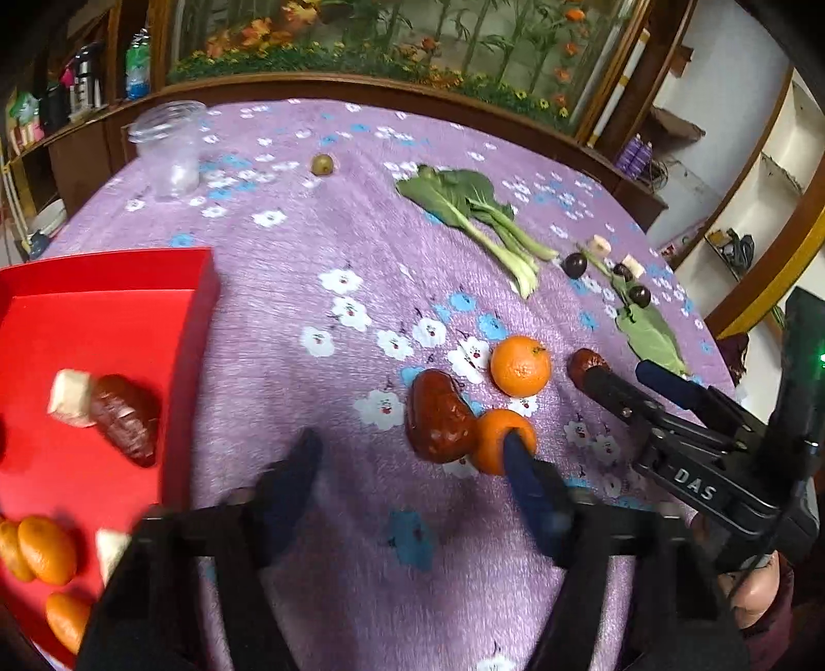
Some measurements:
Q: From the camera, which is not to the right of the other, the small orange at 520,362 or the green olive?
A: The green olive.
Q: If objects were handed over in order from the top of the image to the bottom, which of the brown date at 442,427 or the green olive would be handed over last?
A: The brown date.
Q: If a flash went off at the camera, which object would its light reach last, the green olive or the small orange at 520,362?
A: The green olive.
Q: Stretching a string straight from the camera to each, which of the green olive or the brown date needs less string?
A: The brown date.
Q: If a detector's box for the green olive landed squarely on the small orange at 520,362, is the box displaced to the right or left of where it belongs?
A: Right.
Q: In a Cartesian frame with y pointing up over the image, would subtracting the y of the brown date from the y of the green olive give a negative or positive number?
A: Positive.
